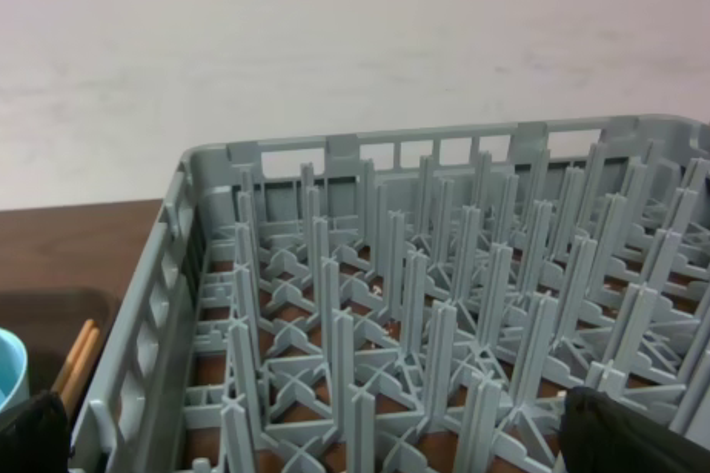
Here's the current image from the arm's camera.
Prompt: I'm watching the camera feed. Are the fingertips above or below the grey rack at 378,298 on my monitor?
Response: Below.

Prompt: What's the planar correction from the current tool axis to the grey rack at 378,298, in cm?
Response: Right: 5.6 cm, down: 12.5 cm.

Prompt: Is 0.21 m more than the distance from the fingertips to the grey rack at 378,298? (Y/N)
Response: N.

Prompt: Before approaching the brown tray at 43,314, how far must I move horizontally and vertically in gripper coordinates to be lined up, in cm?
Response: Left: 22.0 cm, down: 14.9 cm.

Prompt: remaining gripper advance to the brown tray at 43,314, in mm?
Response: 282 mm.

